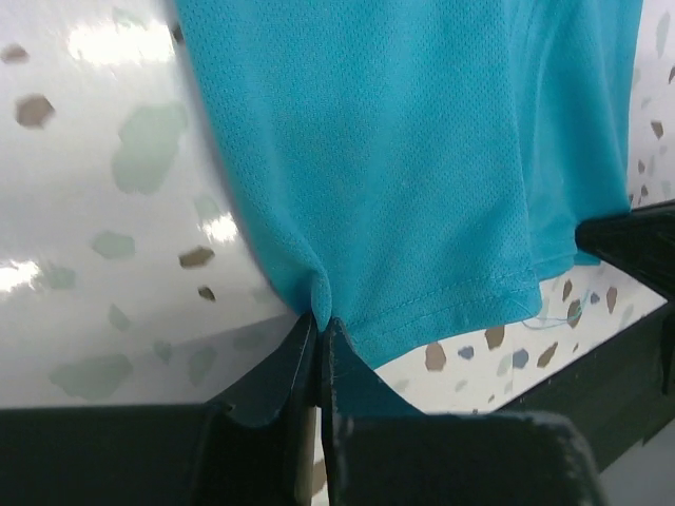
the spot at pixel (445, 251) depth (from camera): 16.2 centimetres
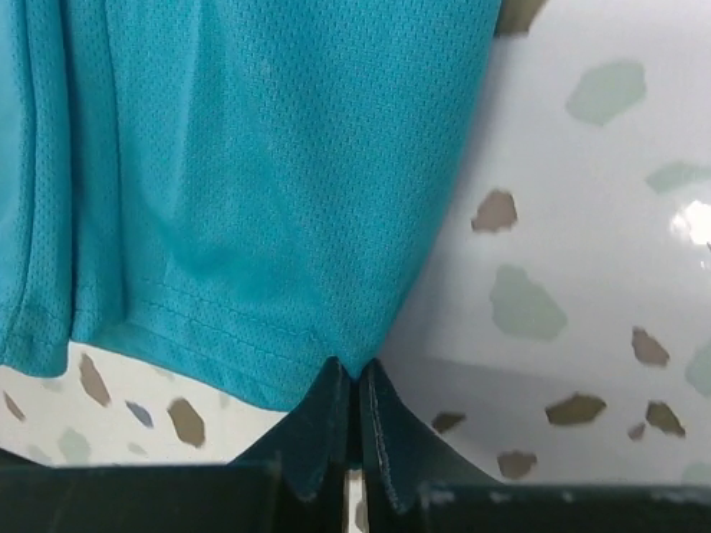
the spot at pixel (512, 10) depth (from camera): 11.0 centimetres
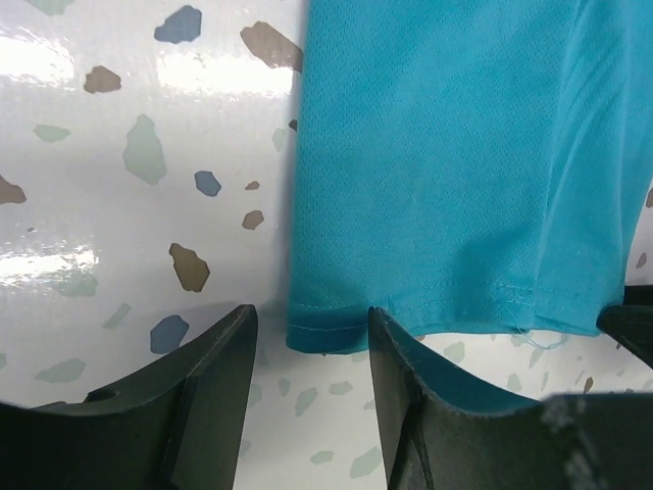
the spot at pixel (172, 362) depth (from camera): 9.0 centimetres
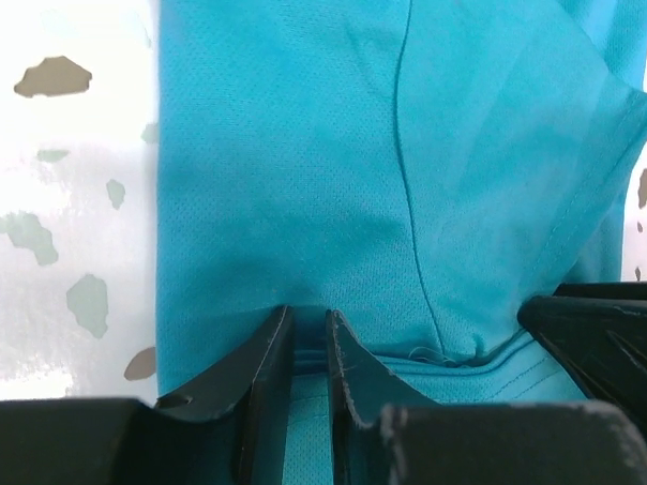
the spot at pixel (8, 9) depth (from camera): 11.6 centimetres
